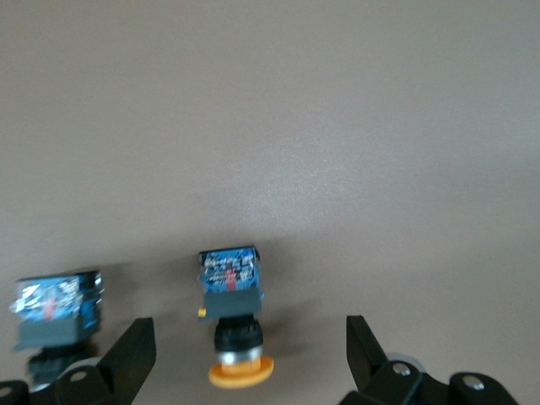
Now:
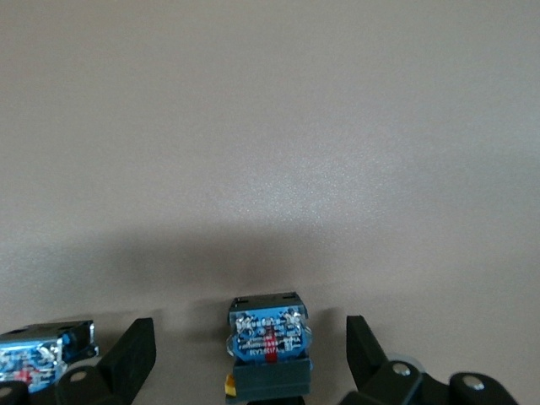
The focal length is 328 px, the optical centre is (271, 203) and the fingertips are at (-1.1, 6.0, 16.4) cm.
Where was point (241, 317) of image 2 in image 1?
[209, 258]
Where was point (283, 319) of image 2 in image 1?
[239, 258]
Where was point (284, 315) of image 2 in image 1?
[240, 255]
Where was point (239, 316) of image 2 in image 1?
[207, 257]
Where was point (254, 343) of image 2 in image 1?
[218, 276]
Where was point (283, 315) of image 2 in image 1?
[240, 256]
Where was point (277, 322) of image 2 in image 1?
[234, 261]
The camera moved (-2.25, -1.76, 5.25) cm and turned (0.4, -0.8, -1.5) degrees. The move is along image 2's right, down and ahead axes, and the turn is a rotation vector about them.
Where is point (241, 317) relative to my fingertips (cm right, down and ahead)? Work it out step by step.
In image 1: (209, 258)
Lens distortion: small
With the camera's turn undone = (209, 258) rotated by (-0.4, 0.8, 1.5) degrees = (212, 259)
Parallax in y = 259 − 317 = -58 px
Pixels from centre = 259 − 203 = 56 px
Depth = (focal length × move down − pixels from centre × move ahead) / parallax = (328 × (-1.76) − 56 × 5.25) / (-58) = (-577.28 − 294) / (-58) = -871.28 / (-58) = 15.0 cm
Right of the camera = (x − centre x) × depth / focal length = (241 − 271) × 15.0 / 328 = -1.4 cm
Down from the camera = (y − centre y) × depth / focal length = (317 − 203) × 15.0 / 328 = 5.2 cm
From the fingertips = (right, down, depth) − fingertips = (-1.4, 5.2, 15.0) − (-1.1, 6.0, 16.4) = (-0.3, -0.8, -1.4) cm
Between the fingers? yes
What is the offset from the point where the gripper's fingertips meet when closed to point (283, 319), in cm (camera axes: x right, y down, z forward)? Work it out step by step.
In image 1: (239, 258)
Lens distortion: small
With the camera's turn undone = (239, 258) rotated by (-0.4, 0.8, 1.5) degrees = (242, 259)
Parallax in y = 259 − 319 = -60 px
Pixels from centre = 259 − 203 = 56 px
Depth = (focal length × move down − pixels from centre × move ahead) / parallax = (328 × (-1.76) − 56 × 5.25) / (-60) = (-577.28 − 294) / (-60) = -871.28 / (-60) = 14.5 cm
Right of the camera = (x − centre x) × depth / focal length = (283 − 271) × 14.5 / 328 = 0.5 cm
Down from the camera = (y − centre y) × depth / focal length = (319 − 203) × 14.5 / 328 = 5.1 cm
From the fingertips = (right, down, depth) − fingertips = (0.5, 5.1, 14.5) − (-1.1, 6.0, 16.4) = (1.6, -0.9, -1.9) cm
Between the fingers? maybe
